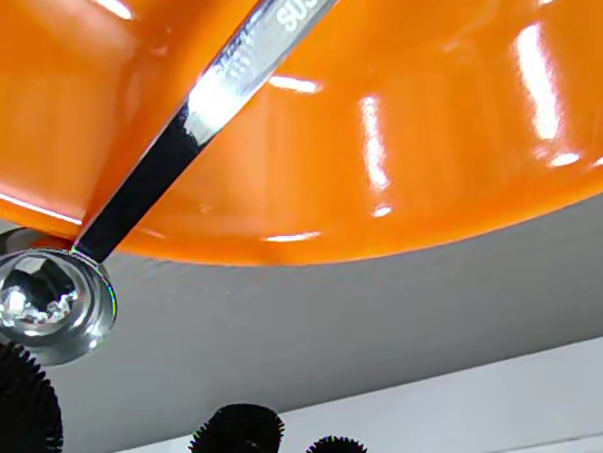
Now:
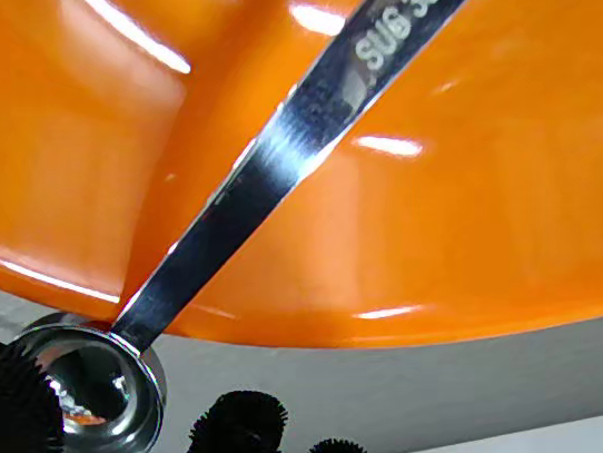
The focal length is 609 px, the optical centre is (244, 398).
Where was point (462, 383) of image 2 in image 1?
[404, 321]
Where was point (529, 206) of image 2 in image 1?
[427, 140]
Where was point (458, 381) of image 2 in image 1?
[401, 319]
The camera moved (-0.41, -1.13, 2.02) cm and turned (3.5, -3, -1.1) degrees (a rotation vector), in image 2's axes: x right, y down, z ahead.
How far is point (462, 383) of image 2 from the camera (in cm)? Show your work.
Match in image 1: (404, 321)
Lens distortion: small
Without the rotation = (404, 321) rotated by (-3.5, 3, 1.1) degrees = (439, 361)
Parallax in x = 439 − 462 = -23 px
Pixels from centre = 439 − 244 = 195 px
Depth = (focal length × move right − pixels from centre × move ahead) ÷ parallax = (609 × (-0.41) − 195 × 2.02) ÷ (-23) = (-249.69 − 393.9) ÷ (-23) = -643.59 ÷ (-23) = 28.0 cm
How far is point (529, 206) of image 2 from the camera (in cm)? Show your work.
Match in image 1: (427, 140)
Lens distortion: small
Without the rotation = (427, 140) rotated by (-3.5, 3, 1.1) degrees = (462, 183)
Parallax in x = 462 − 529 = -67 px
Pixels from centre = 462 − 244 = 218 px
Depth = (focal length × move right − pixels from centre × move ahead) ÷ parallax = (609 × (-0.41) − 218 × 2.02) ÷ (-67) = (-249.69 − 440.36) ÷ (-67) = -690.05 ÷ (-67) = 10.3 cm
